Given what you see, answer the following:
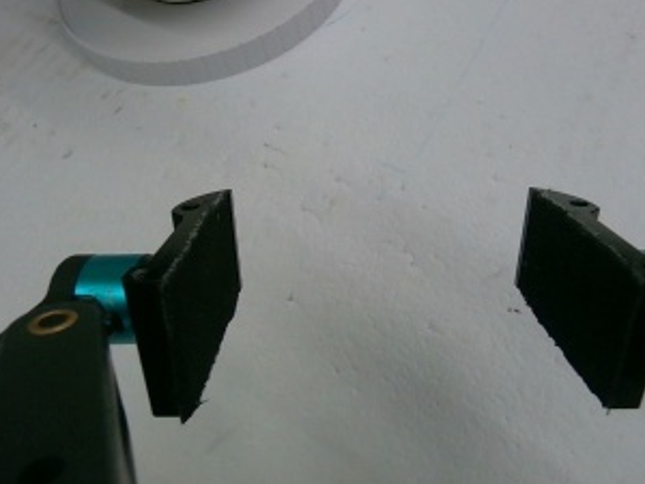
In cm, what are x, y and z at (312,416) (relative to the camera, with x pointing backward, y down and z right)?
(-15.4, 5.8, -0.3)

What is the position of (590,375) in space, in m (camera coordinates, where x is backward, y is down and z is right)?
(-0.084, 0.025, 0.049)

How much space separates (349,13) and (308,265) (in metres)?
0.143

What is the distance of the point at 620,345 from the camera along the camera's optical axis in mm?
76

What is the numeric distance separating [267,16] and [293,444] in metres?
0.196

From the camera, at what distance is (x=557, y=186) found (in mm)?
178

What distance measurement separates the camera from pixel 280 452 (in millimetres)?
151

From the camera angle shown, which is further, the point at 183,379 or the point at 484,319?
the point at 484,319

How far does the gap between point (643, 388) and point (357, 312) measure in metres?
0.100

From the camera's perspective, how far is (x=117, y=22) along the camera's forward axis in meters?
0.249

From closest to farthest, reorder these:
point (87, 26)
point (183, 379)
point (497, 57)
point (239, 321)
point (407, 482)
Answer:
point (183, 379), point (407, 482), point (239, 321), point (497, 57), point (87, 26)

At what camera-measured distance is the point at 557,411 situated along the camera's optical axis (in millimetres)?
142

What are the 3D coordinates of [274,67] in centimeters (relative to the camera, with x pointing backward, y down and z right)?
(-23.3, -8.6, -2.4)

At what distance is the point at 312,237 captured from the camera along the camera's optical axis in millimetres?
185

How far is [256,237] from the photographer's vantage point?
189 millimetres

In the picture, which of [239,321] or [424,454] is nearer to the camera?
[424,454]

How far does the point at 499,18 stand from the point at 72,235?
22.2cm

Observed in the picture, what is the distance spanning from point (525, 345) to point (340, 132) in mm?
116

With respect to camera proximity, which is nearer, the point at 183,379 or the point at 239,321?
the point at 183,379

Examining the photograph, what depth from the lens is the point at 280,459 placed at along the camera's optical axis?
0.150 m

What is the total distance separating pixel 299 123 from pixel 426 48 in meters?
0.072

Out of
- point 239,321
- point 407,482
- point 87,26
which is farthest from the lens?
point 87,26

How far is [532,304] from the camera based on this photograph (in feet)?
0.352
